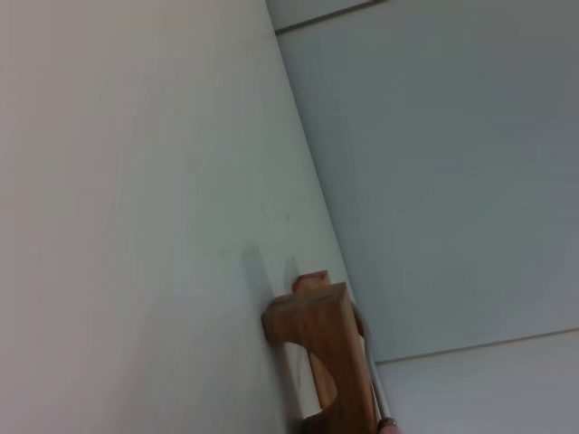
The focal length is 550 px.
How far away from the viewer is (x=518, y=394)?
2.158 ft

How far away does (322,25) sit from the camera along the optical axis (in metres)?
0.438

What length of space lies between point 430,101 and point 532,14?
0.098m

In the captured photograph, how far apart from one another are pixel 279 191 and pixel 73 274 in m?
0.201

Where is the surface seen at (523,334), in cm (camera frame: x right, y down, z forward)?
(26.1, 12.5, 60.5)

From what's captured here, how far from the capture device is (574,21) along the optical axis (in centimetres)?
42.9

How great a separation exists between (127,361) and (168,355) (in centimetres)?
1.7

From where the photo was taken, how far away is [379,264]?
0.566 metres

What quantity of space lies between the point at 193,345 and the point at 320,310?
64 millimetres

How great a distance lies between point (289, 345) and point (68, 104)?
0.489ft

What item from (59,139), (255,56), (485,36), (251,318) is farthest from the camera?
(485,36)

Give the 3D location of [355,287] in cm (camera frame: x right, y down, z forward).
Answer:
(7.6, 7.2, 58.4)

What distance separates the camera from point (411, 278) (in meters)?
0.573

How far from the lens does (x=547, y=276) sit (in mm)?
562

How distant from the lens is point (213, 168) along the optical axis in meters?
0.177

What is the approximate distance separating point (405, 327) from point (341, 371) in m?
0.453

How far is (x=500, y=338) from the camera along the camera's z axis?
61.1 cm

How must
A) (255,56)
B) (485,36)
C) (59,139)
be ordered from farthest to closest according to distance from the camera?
1. (485,36)
2. (255,56)
3. (59,139)

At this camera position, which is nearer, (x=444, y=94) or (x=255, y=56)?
(x=255, y=56)

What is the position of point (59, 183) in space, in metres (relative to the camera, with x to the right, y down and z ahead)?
(-0.036, -0.006, 0.090)

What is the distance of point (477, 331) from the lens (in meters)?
0.607

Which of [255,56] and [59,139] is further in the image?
[255,56]

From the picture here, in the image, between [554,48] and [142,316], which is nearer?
[142,316]
